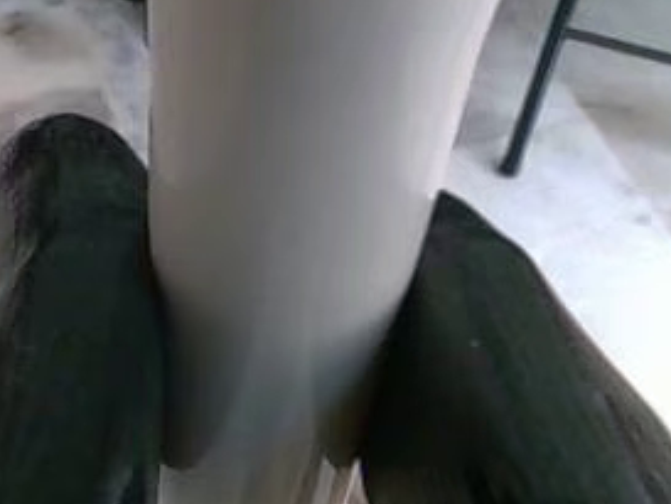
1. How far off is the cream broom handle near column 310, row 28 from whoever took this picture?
About 2.3 in
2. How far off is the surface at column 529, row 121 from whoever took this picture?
About 45.7 in
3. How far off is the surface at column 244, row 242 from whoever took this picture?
About 2.7 in
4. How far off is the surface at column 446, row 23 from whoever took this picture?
About 2.4 in
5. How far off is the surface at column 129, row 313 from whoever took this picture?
About 2.7 in
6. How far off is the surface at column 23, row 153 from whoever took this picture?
About 3.5 in
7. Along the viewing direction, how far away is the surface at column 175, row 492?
About 3.5 in
